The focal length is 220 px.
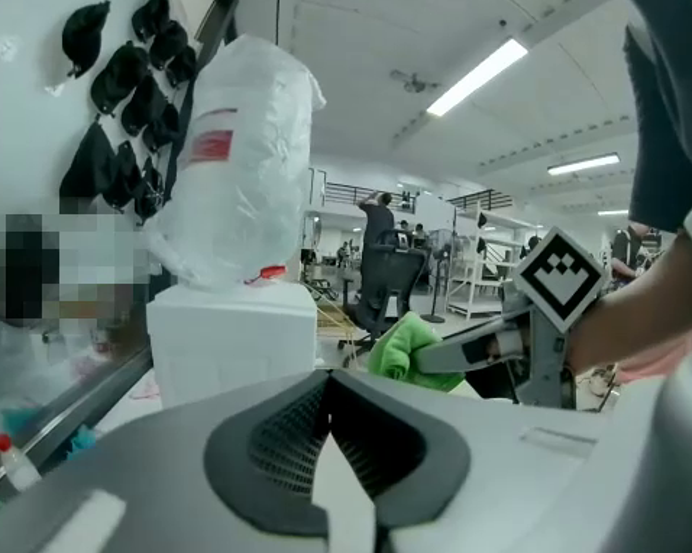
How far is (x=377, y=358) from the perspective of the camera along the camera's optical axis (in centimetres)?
22.1

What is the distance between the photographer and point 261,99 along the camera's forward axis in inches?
11.46

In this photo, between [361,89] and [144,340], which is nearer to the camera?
[144,340]

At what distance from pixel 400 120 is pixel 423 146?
0.878 metres

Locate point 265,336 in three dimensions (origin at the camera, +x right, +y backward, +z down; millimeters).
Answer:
(-121, -314, 93)

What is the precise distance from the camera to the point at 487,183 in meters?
4.109

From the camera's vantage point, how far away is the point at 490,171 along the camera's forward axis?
3573 millimetres

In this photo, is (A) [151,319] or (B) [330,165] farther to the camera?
(B) [330,165]

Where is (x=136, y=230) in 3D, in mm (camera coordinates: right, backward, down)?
(-842, -643, -176)

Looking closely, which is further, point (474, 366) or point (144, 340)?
point (144, 340)

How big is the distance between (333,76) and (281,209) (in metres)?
2.607

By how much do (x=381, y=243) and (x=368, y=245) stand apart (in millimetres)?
99

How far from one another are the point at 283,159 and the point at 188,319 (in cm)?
29.8

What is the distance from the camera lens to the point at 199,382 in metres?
0.293

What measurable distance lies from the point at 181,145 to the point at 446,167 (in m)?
4.657

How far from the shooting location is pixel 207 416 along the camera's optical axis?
0.060 m

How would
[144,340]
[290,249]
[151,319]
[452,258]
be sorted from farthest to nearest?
[452,258]
[144,340]
[290,249]
[151,319]

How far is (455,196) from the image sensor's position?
4.601 m

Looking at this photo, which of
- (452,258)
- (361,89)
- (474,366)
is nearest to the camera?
(474,366)

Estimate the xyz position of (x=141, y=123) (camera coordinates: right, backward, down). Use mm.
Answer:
(-731, -479, -550)

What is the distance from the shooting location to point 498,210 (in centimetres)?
447.2

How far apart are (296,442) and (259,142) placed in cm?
38.2

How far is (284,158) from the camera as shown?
33.0cm
